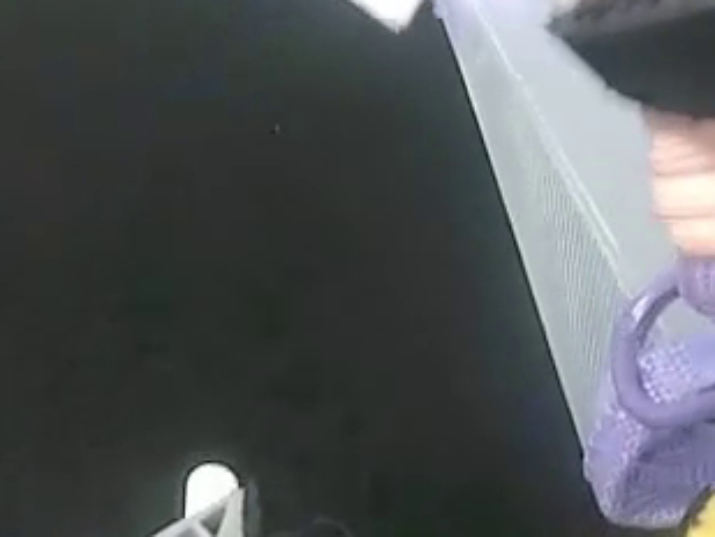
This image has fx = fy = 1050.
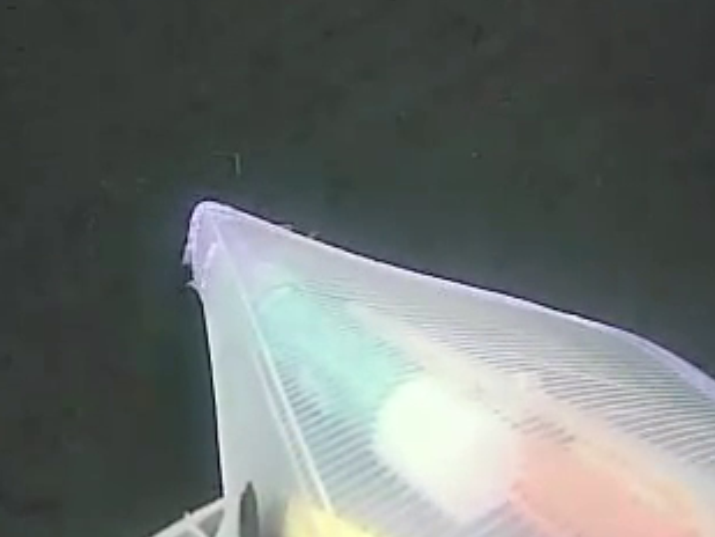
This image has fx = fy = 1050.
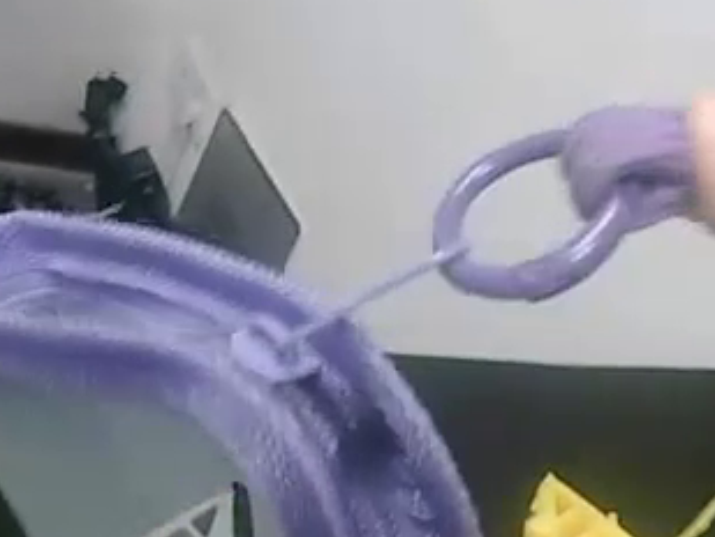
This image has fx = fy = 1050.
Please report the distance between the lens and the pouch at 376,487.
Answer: Approximately 14.4 cm
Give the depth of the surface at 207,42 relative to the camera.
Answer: Approximately 141.7 cm
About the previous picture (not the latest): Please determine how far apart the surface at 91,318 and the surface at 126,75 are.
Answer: Approximately 7.0 cm
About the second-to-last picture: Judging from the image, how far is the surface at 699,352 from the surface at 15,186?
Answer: Approximately 20.0 cm
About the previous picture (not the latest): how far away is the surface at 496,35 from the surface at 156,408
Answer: Approximately 14.7 cm
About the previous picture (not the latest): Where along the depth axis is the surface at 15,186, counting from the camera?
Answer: Approximately 29.4 cm
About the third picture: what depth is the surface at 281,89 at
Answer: Approximately 127.6 cm
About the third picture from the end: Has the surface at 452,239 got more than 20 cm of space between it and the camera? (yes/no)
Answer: Yes
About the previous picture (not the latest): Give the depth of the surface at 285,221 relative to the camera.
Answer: Approximately 30.0 cm
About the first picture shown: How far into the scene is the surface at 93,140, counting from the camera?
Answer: Approximately 36.0 cm
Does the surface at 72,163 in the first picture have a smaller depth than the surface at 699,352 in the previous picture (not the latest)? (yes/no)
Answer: No
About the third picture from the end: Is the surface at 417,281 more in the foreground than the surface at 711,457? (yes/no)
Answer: No
